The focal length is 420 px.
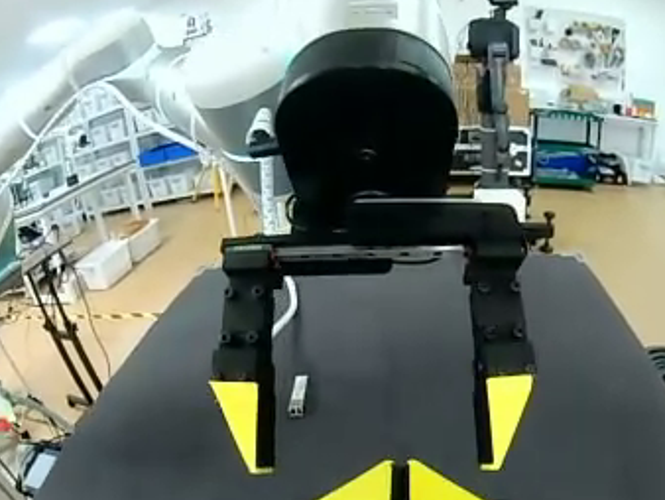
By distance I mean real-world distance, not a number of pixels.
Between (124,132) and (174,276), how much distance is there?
2.642m

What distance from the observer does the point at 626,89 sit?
2943 mm

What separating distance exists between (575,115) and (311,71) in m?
3.649

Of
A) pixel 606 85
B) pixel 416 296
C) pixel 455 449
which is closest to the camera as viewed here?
pixel 455 449

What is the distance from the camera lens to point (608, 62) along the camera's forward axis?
9.444 feet

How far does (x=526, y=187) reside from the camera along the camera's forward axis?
2.859 metres

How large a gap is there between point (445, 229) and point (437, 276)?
44.8 cm

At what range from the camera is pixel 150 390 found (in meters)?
0.456

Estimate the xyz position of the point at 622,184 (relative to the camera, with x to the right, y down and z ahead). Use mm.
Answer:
(2667, -738, 3202)

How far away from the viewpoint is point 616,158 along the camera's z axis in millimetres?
3089

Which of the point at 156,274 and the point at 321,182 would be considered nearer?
the point at 321,182

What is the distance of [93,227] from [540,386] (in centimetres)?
492.8

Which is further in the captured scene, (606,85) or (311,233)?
(606,85)

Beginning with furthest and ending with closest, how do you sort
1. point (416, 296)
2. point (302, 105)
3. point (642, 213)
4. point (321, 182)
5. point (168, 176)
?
1. point (168, 176)
2. point (642, 213)
3. point (416, 296)
4. point (321, 182)
5. point (302, 105)

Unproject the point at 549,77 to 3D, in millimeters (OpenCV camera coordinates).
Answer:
(1786, -1595, 3062)

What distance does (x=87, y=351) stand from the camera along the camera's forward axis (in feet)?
6.736

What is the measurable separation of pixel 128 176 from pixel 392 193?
4.394 metres

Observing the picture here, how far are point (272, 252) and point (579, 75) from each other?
12.716ft

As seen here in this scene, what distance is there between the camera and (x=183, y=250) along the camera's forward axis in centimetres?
314.6

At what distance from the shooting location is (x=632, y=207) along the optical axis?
2679 mm

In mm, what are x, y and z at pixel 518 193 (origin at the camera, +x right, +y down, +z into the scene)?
(1024, -342, 2161)

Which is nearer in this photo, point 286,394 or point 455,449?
point 455,449

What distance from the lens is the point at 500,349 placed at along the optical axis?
0.146 metres
